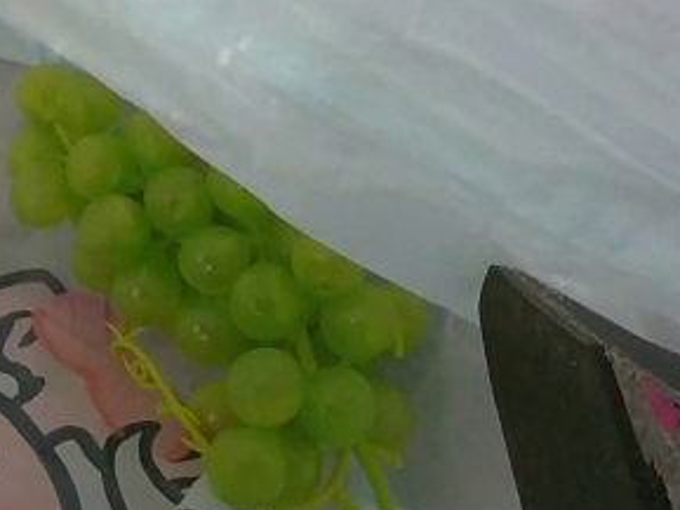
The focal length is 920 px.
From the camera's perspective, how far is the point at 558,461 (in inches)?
4.86

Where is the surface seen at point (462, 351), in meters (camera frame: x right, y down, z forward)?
(0.032, 0.025, 0.257)

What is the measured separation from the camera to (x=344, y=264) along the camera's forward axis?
9.06 inches

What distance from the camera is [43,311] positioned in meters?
0.26

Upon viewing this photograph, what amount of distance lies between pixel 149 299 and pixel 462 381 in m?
0.09

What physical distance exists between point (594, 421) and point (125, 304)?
0.16 meters

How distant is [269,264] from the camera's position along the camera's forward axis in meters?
0.24

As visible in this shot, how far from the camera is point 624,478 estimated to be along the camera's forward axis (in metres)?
0.10

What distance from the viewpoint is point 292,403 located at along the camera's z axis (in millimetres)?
227

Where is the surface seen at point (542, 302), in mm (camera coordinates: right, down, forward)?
(27, 6, 131)

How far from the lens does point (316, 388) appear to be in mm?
229

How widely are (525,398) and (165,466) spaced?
0.14 m

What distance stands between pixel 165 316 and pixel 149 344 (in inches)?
0.51

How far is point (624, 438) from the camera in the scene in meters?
0.10

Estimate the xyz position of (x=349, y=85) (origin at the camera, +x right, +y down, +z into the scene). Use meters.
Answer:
(0.001, -0.029, 0.157)

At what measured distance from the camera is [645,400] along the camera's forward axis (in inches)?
3.90

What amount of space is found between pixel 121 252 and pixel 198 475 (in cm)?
6.2

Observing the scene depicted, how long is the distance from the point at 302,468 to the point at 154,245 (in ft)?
0.22
